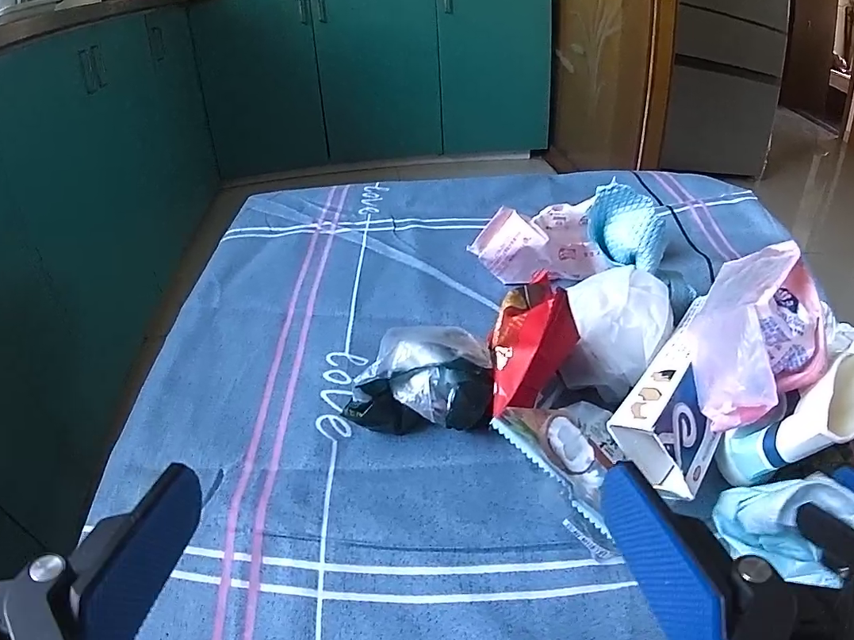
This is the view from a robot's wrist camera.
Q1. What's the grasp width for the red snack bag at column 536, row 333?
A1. 3.7 centimetres

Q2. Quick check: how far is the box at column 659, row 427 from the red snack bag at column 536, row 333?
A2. 6.8 centimetres

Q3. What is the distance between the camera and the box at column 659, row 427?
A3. 17.6 centimetres

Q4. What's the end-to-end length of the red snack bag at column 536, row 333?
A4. 5.6 centimetres

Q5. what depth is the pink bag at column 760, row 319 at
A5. 15.3 centimetres

